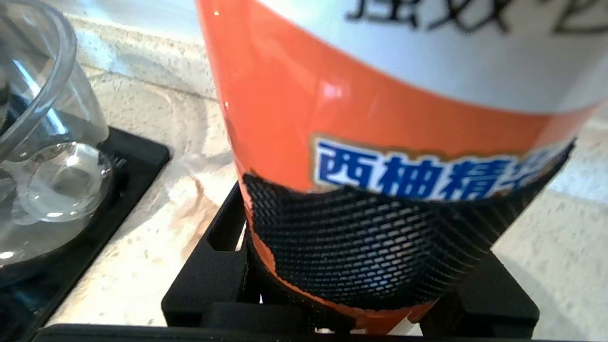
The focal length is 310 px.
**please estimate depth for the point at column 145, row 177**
19.9 cm

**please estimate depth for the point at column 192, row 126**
22.6 cm

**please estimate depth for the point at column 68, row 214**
17.1 cm

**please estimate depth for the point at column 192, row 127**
22.4 cm

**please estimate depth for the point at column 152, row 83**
25.3 cm

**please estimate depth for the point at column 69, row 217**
17.1 cm

